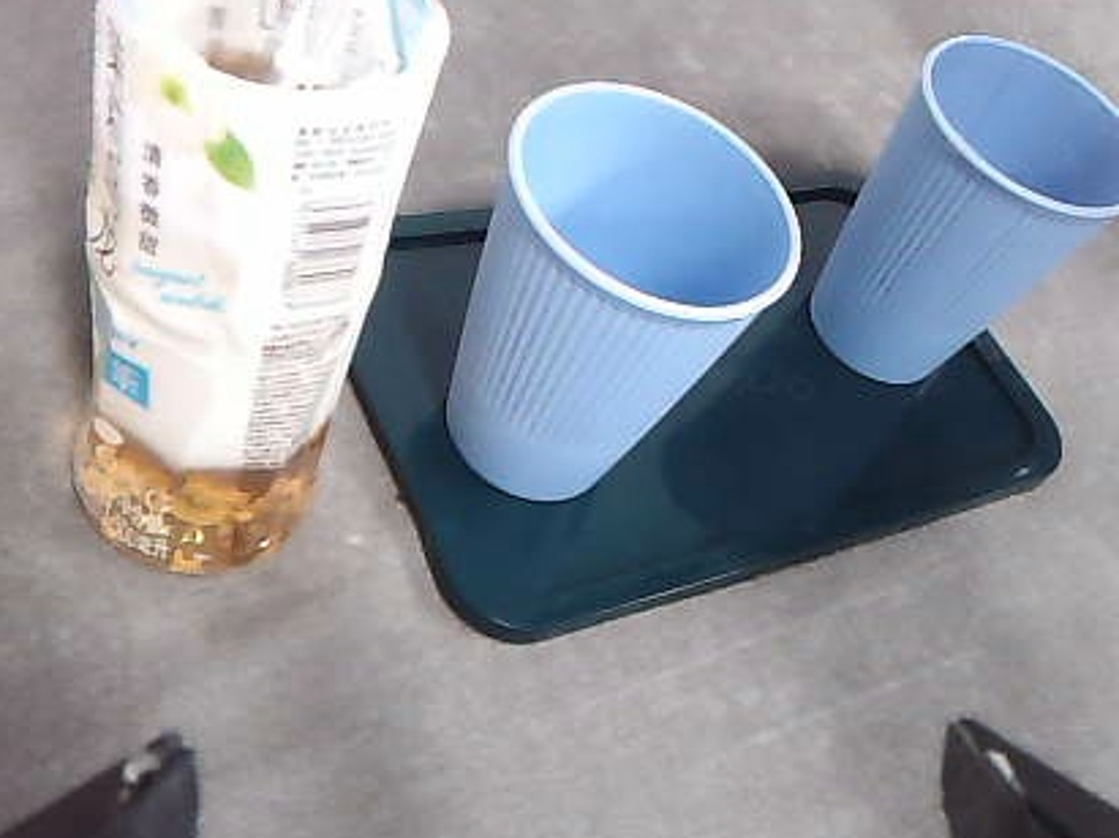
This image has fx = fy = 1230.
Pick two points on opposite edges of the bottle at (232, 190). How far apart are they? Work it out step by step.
True size ≈ 6.3 cm
Opposite edges: (87, 183), (397, 198)
Size in the image = √((397 - 87)² + (198 - 183)²) = 310 px
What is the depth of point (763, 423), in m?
0.45
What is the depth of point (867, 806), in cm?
37.6
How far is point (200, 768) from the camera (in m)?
0.32
